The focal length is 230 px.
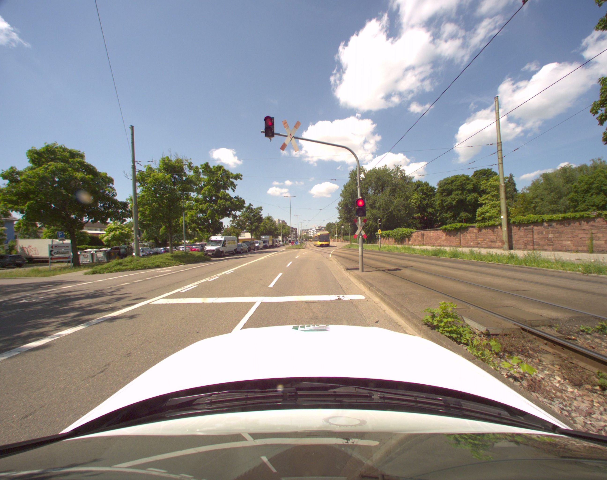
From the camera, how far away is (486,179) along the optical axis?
76.0 meters

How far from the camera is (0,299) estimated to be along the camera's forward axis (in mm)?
7569

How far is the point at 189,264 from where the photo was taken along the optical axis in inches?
745

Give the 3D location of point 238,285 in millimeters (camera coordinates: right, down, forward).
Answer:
(-2363, 1568, 7775)

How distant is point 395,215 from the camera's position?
1841 inches

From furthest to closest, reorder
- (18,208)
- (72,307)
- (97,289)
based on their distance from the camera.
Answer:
1. (18,208)
2. (97,289)
3. (72,307)

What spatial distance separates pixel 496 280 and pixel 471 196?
78138 millimetres

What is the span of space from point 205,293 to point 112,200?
69.7 feet

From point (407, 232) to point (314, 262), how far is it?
71.6 ft

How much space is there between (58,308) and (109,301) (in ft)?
3.29

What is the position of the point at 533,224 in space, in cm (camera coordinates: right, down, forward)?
(1441, -91, 1452)

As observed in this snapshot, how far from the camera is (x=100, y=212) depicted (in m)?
21.1

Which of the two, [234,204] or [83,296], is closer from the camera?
[83,296]

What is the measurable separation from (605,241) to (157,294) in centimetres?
1948

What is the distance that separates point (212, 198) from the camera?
3003 cm

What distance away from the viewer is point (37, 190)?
57.1 feet

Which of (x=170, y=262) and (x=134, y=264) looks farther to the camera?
(x=170, y=262)

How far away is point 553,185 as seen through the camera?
56003 mm

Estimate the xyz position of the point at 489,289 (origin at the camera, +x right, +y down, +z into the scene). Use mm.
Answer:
(4529, 1247, 5675)

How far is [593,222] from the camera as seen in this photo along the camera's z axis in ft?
37.7

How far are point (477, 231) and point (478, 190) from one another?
70.7m

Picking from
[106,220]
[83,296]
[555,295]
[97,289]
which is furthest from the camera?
[106,220]
